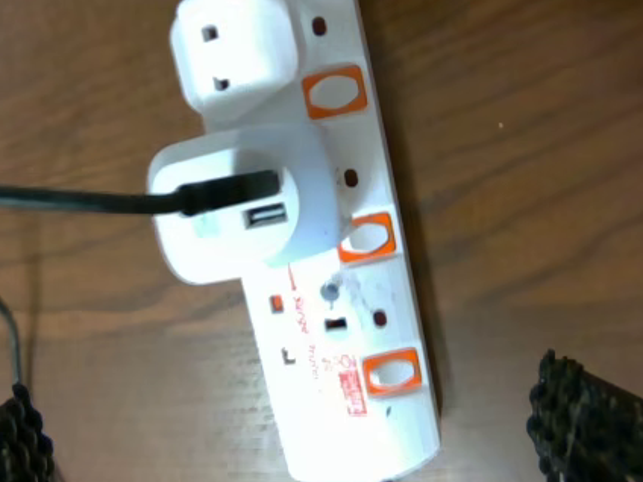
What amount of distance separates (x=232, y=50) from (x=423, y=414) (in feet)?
0.512

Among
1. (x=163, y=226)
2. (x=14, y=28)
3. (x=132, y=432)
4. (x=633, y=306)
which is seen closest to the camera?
(x=163, y=226)

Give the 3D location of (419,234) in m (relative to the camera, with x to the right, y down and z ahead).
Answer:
(0.039, -0.003, 0.204)

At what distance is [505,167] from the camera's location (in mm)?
192

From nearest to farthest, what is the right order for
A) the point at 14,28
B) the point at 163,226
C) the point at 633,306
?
the point at 163,226 → the point at 633,306 → the point at 14,28

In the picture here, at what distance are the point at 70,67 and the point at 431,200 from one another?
0.178 m

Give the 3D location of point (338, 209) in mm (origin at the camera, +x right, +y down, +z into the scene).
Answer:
(5, -10, 159)

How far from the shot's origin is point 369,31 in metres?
0.193

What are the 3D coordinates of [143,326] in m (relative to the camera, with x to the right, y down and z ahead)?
(-0.092, 0.044, 0.245)

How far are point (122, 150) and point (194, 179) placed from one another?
9.0 cm

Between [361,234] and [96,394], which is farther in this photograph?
[96,394]

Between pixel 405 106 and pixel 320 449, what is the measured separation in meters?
0.143

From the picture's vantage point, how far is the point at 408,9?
0.617 feet

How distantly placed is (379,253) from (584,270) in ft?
0.252

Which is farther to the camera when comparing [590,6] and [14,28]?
[14,28]

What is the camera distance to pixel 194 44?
179 millimetres

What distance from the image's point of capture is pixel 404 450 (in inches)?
7.80

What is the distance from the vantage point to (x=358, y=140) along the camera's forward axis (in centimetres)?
18.0

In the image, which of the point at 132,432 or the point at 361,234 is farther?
the point at 132,432

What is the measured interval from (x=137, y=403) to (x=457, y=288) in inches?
6.90

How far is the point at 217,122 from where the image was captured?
0.601 ft

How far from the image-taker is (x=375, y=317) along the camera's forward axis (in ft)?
0.619

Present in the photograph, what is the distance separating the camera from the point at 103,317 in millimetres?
250
